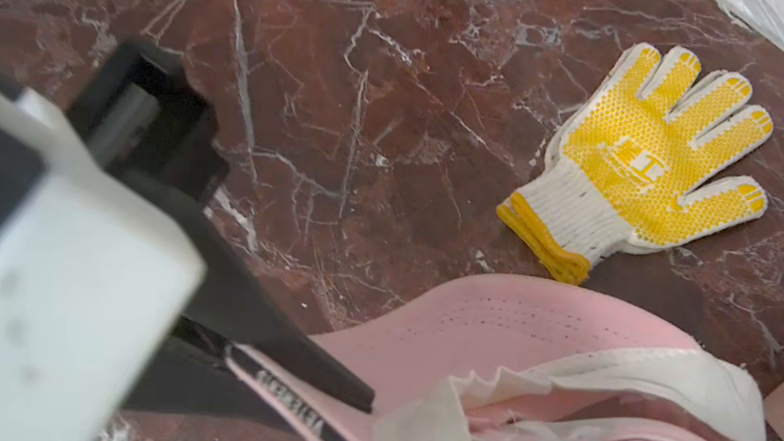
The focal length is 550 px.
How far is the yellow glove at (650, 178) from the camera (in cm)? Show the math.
Actual size ≈ 13.3 cm
Opposite edges: (575, 114), (712, 232)
Size in the image = √((712 - 575)² + (232 - 114)²) = 181 px
Depth = focal length · actual size / size in the image = 550 · 13.3 / 181 = 40.4 cm
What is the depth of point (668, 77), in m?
0.458
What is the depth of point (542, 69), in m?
0.480
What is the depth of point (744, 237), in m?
0.404
